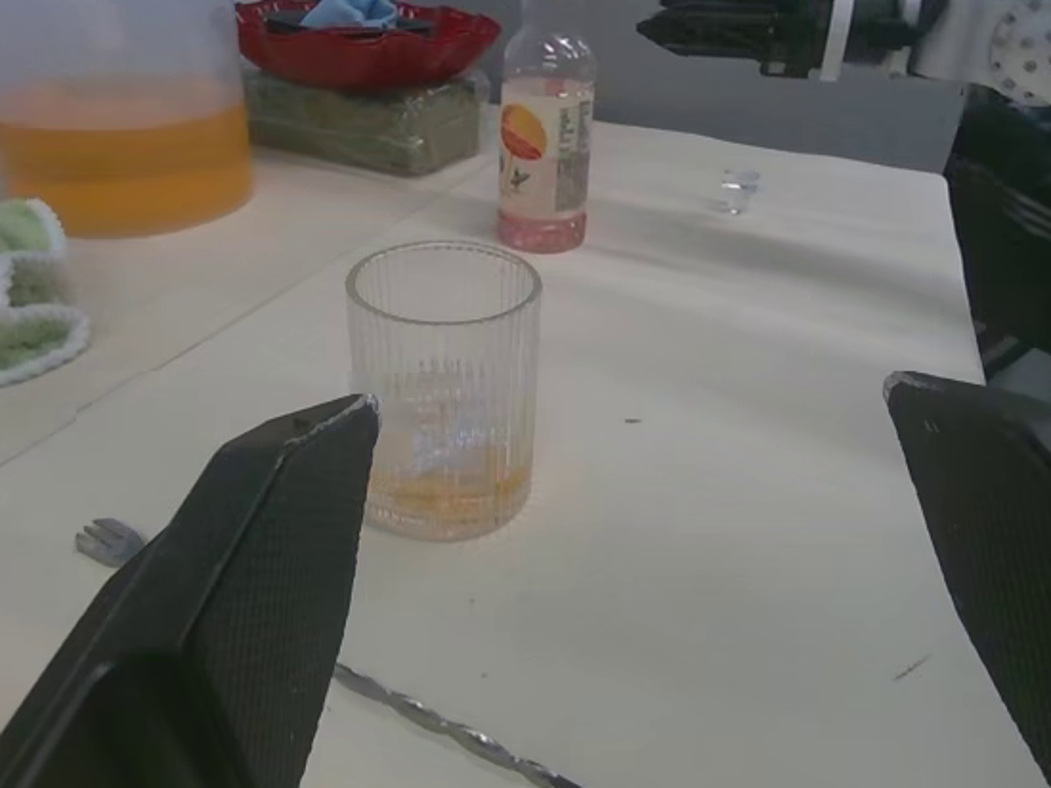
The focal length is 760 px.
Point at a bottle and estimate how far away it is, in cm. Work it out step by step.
Position in the image: (551, 64)
Edge pixels: (503, 88), (592, 94)
Apparent size = sqrt((592 - 503)^2 + (94 - 88)^2) = 89 px
Actual size ≈ 5.7 cm
Depth = focal length * actual size / apparent size = 760 * 5.7 / 89 = 48.7 cm
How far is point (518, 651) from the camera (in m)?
0.243
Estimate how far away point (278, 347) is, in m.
0.394
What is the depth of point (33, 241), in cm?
39.5
